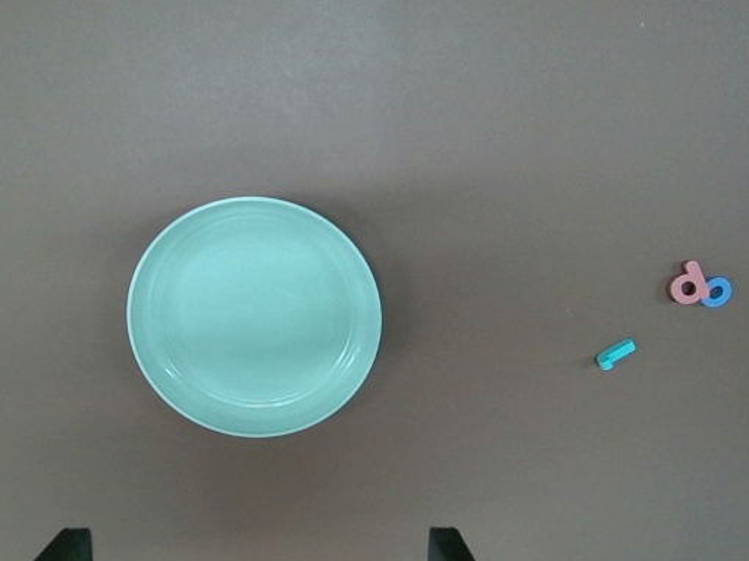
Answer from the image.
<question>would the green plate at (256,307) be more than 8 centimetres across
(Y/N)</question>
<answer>Y.</answer>
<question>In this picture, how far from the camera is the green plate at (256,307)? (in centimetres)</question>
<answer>45.9</answer>
